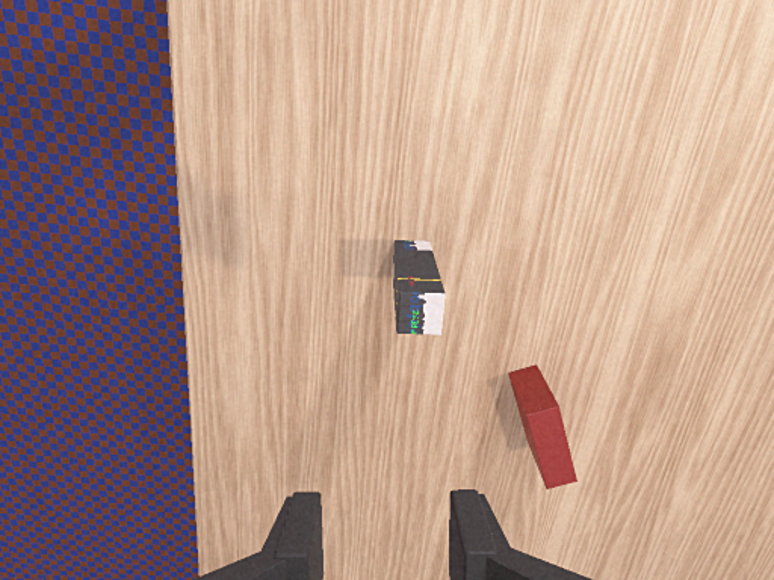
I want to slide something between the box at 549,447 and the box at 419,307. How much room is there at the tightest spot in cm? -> 11.0 cm.
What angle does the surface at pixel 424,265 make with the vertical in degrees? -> 0 degrees.
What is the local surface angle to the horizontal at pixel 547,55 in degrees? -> 0 degrees.
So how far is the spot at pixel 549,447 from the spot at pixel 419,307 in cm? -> 17.2 cm.
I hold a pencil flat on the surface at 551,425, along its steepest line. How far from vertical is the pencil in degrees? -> 90 degrees.
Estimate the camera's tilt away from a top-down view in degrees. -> 23 degrees.
